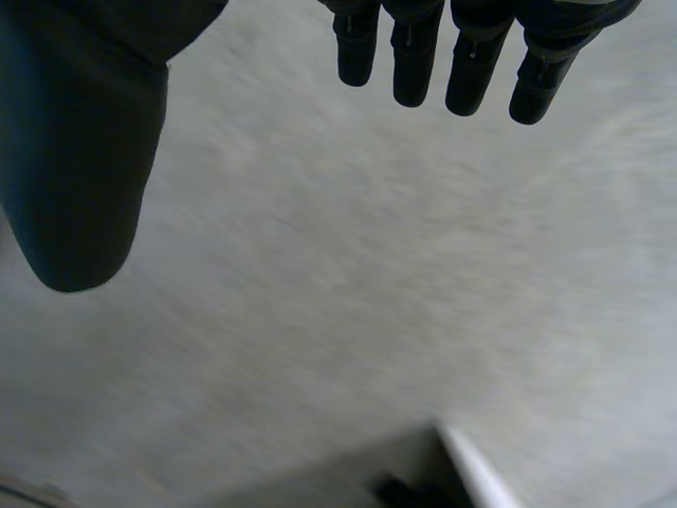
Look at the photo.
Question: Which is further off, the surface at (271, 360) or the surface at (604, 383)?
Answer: The surface at (604, 383)

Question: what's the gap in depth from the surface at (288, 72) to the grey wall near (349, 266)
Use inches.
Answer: 6.8 inches

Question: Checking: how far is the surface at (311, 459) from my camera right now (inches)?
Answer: 39.7 inches

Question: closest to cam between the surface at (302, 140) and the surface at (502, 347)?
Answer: The surface at (302, 140)

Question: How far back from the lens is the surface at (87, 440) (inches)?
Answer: 33.6 inches

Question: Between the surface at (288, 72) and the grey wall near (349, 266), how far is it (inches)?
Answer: 13.5 inches

